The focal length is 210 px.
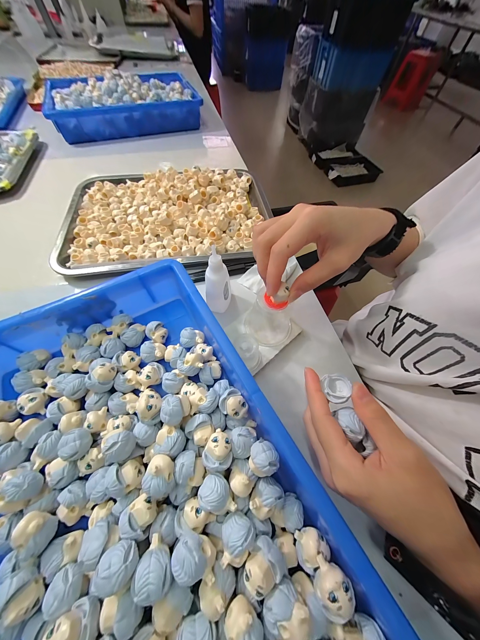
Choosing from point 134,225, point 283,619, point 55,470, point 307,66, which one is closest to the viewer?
point 283,619

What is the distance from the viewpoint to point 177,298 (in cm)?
29.1

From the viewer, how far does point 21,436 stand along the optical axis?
187 mm

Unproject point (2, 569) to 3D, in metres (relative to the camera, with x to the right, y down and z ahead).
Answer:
(-0.167, 0.175, 0.145)

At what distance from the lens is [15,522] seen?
6.29 inches

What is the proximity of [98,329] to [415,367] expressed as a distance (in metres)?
0.33

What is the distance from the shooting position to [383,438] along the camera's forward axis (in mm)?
142

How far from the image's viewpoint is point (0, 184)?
384mm

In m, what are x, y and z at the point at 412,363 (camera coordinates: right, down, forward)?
(0.155, 0.039, 0.186)

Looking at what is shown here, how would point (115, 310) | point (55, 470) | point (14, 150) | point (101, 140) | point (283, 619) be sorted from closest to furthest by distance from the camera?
point (283, 619) → point (55, 470) → point (115, 310) → point (14, 150) → point (101, 140)

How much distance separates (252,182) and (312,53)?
2364 mm

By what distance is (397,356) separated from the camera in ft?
0.66

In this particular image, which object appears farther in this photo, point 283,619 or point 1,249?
point 1,249

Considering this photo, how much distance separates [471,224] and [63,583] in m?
0.42

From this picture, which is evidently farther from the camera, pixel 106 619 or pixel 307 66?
pixel 307 66

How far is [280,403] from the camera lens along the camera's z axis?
23.0 cm

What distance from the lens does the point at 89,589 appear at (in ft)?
0.47

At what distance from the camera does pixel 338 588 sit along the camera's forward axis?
0.13 m

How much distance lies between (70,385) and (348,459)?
0.25 m

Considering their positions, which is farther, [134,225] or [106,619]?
[134,225]

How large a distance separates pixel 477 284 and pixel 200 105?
2.333 ft

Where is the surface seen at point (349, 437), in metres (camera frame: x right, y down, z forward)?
(0.082, 0.088, 0.154)

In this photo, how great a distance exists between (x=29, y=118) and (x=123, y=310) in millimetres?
749
